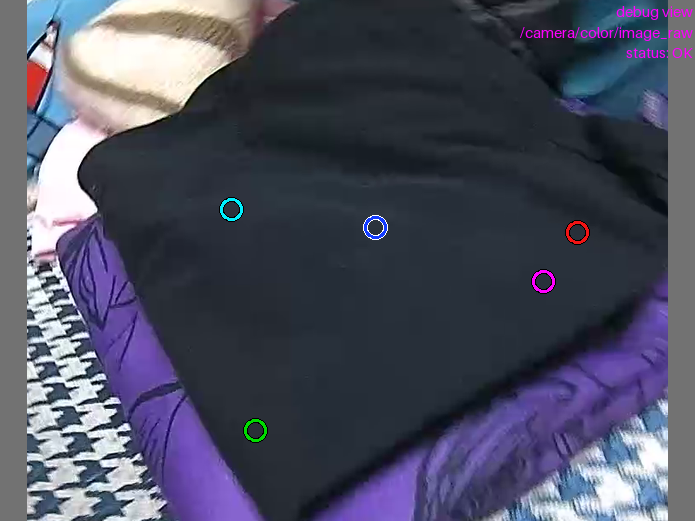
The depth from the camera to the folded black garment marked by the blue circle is 20.7 cm.
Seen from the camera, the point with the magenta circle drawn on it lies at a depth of 17.2 cm.
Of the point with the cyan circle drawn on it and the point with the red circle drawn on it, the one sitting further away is the point with the cyan circle drawn on it.
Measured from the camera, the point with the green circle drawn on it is 17.8 cm away.
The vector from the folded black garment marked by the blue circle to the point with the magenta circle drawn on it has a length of 5.9 cm.
